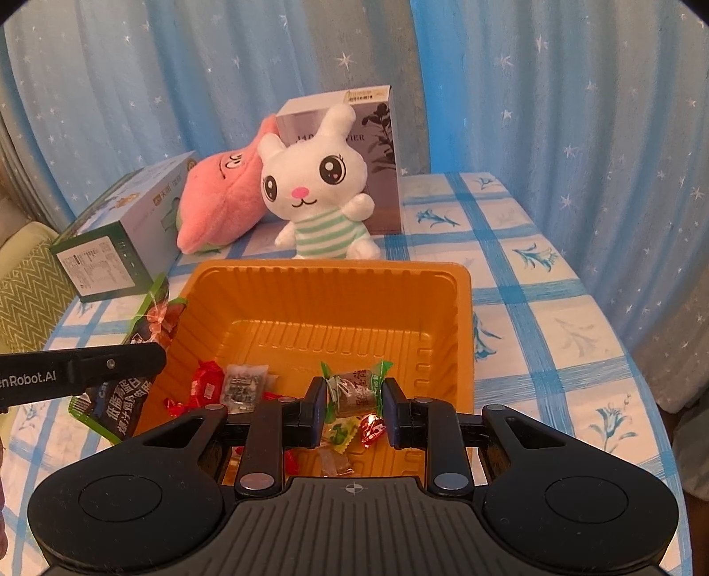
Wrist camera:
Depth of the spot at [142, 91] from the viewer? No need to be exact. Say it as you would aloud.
Five hundred thirteen millimetres
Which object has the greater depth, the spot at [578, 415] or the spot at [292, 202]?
The spot at [292, 202]
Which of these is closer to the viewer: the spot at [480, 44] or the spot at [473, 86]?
The spot at [480, 44]
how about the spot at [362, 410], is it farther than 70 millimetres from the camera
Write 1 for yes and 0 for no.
1
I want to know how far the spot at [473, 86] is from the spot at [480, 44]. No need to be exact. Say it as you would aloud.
Eighty millimetres
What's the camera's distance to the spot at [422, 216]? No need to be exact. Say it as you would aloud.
Four hundred fifty-five millimetres
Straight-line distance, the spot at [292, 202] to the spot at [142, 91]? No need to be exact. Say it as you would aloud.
Five hundred ninety millimetres
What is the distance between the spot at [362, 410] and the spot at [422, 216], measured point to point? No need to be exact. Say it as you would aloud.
Three hundred seventy-three millimetres
